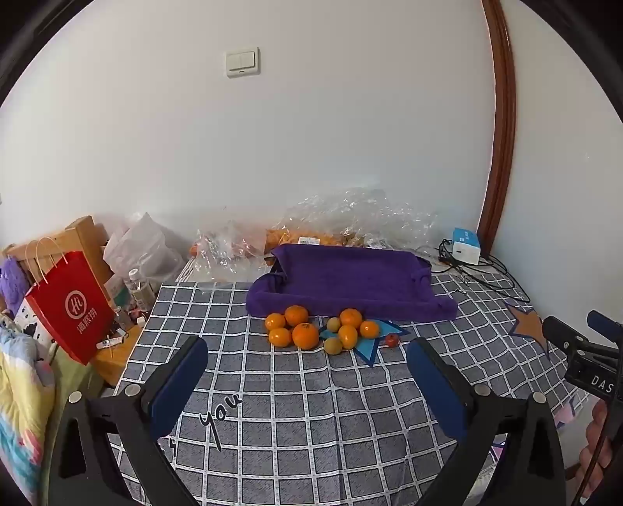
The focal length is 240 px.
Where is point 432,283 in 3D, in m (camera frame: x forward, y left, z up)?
(0.508, -0.291, -0.031)

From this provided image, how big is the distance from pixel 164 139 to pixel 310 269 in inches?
22.26

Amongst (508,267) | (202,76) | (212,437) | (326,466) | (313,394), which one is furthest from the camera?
(508,267)

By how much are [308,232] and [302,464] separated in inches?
21.18

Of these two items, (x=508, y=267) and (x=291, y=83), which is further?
(x=508, y=267)

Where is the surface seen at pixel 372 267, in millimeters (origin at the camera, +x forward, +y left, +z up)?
(559, -153, 6)

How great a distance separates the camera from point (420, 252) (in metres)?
0.624

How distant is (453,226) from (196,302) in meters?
0.803

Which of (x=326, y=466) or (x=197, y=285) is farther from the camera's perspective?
(x=197, y=285)

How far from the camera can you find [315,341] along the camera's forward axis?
14.11 inches

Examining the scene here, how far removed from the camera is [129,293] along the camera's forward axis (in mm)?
661

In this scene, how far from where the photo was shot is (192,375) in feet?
0.277

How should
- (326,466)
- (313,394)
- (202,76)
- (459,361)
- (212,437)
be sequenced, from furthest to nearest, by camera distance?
(202,76)
(459,361)
(313,394)
(212,437)
(326,466)

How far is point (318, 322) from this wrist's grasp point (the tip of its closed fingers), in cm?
28.7

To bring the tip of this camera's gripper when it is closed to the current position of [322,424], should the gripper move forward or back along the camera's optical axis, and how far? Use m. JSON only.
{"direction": "forward", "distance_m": 0.122}

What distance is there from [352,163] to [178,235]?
23.04 inches

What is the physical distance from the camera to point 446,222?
0.703 m

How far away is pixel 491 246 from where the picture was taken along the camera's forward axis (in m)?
0.680

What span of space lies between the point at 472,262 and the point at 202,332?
2.317 ft

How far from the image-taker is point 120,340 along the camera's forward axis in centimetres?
54.9

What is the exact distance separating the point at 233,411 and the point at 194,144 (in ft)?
2.122

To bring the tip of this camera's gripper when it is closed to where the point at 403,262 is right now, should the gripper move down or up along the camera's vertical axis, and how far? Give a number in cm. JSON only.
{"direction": "up", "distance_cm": 5.5}

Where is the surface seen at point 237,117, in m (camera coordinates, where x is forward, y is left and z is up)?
(0.524, 0.185, 0.404)

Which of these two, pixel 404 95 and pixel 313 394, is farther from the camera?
pixel 404 95

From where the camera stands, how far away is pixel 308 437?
23.9 cm

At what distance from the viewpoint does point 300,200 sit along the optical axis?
0.663 meters

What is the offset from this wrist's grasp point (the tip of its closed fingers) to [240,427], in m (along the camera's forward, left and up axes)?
(0.114, 0.084, -0.161)
